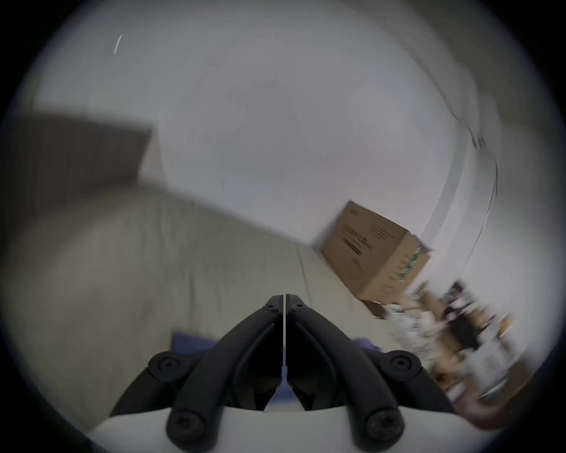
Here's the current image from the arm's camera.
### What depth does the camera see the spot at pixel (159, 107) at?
approximately 70.1 cm

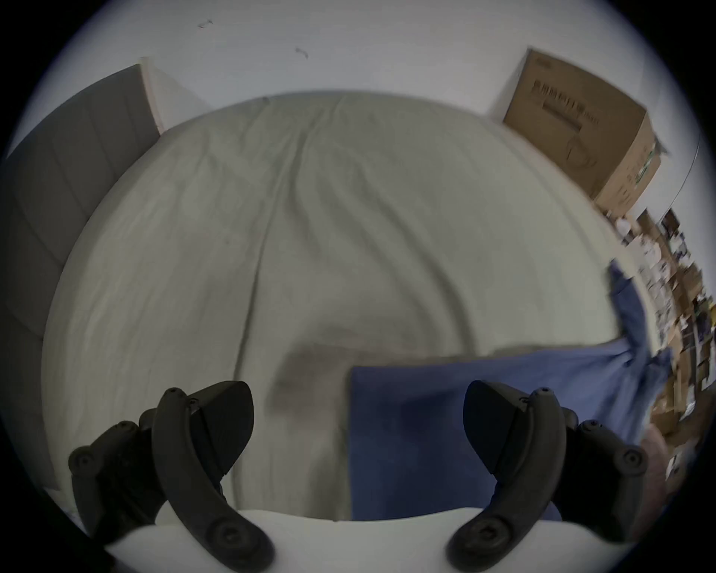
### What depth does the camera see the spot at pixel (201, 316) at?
approximately 12.4 cm

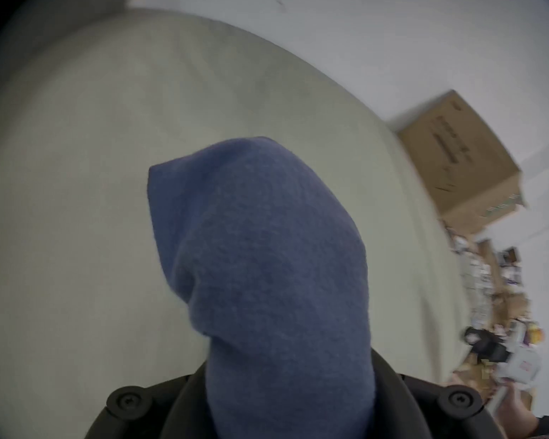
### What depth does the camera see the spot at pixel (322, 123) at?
approximately 39.9 cm

